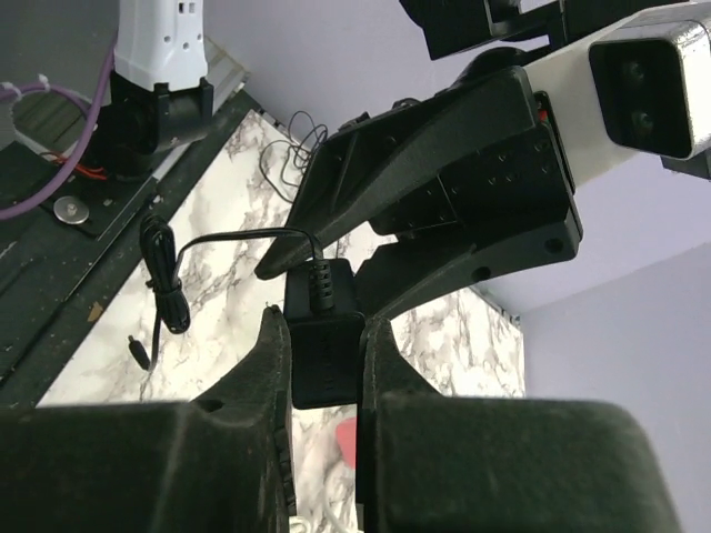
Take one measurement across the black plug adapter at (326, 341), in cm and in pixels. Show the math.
Actual size ~ 5.0 cm
Edges: (319, 260), (332, 406)
Apparent size = sqrt((332 - 319)**2 + (406 - 260)**2) = 147 px
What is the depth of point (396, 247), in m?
0.227
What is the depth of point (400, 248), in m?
0.224
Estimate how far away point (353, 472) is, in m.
0.522
